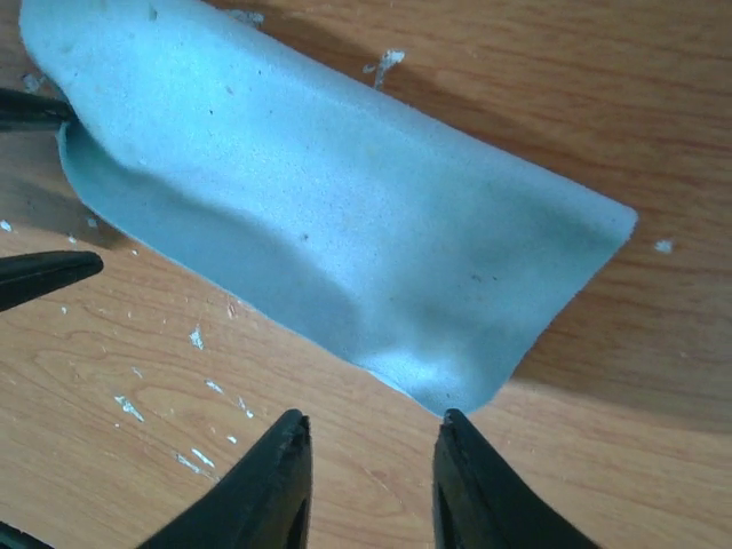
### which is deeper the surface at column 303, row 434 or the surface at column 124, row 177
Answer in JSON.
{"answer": "surface at column 124, row 177"}

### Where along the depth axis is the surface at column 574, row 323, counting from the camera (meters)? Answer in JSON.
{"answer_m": 0.096}

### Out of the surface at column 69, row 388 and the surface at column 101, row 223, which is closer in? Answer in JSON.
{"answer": "surface at column 101, row 223"}

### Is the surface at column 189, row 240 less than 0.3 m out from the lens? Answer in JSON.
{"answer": true}

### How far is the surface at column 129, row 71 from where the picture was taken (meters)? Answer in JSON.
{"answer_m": 0.106}

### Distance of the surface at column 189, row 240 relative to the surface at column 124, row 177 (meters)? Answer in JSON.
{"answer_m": 0.025}

